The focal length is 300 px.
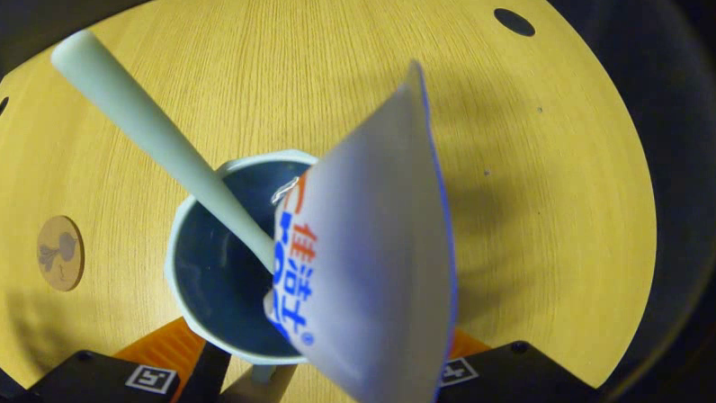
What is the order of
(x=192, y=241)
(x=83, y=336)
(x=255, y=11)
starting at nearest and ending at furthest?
(x=192, y=241) < (x=83, y=336) < (x=255, y=11)

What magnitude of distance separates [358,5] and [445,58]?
0.11 metres

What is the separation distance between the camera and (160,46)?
0.21 m

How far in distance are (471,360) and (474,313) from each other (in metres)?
0.12

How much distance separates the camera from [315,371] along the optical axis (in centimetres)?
16.6

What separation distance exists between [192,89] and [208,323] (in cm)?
22.0

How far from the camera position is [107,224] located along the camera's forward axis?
17.1cm

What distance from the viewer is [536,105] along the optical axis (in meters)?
0.22

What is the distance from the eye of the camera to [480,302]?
7.20 inches

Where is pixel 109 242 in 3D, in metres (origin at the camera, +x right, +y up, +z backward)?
(-0.197, -0.045, -0.168)

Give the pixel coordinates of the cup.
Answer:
[225,278]

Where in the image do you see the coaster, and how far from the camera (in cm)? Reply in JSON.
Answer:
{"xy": [60, 253], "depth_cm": 15.4}

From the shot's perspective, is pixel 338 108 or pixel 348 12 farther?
pixel 348 12

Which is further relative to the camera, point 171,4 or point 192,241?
point 171,4

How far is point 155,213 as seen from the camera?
0.583 feet

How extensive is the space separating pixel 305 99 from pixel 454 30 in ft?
0.60

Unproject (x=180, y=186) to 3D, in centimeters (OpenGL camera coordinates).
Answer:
(-13.0, 1.1, -18.4)

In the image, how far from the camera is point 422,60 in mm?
222

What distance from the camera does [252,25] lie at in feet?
0.73
